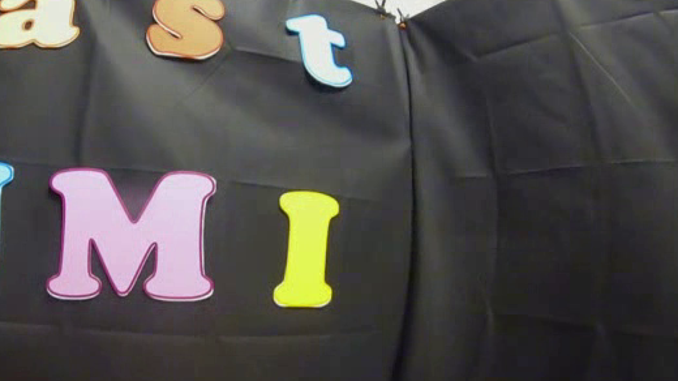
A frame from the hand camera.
<question>What distance separates the spot at pixel <325, 163> from the camera?</question>
<answer>1155 millimetres.</answer>
<question>For the spot at pixel <5, 133> and the spot at pixel <211, 162>, whose distance to the camera is larger?</question>
<answer>The spot at pixel <211, 162>.</answer>
<question>Check whether the distance from the camera to the spot at pixel <103, 146> is below 2000 millimetres.</question>
<answer>Yes.</answer>
<question>Tell me the distance between the camera and the spot at pixel <52, 285>.</question>
<answer>703 millimetres.</answer>
<question>What's the z-distance of the spot at pixel <215, 42> from the camera?</question>
<answer>1065 millimetres.</answer>
<question>Could you estimate how far the spot at pixel <20, 54> is from the camera?</question>
<answer>766 millimetres.</answer>
